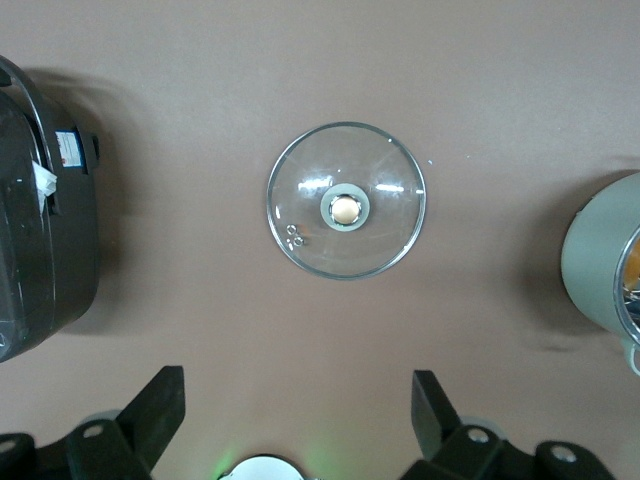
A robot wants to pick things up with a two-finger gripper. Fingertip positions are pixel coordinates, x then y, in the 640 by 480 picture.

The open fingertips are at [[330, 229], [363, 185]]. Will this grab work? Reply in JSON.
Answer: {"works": true}

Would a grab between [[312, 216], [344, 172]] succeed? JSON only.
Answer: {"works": false, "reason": "slips"}

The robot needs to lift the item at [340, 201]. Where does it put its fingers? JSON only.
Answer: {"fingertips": [[314, 212], [375, 203]]}

